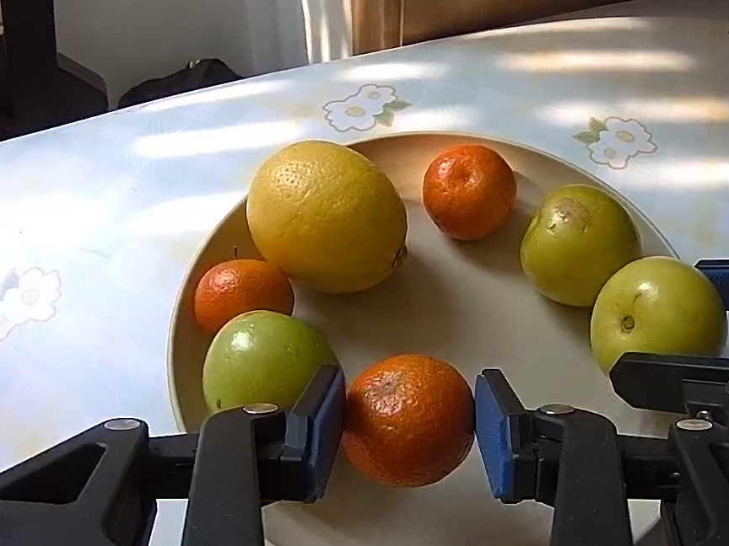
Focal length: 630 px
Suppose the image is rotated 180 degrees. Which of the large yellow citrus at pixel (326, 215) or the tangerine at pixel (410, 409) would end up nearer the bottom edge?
The large yellow citrus
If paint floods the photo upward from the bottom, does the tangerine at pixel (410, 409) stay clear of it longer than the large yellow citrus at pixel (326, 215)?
No
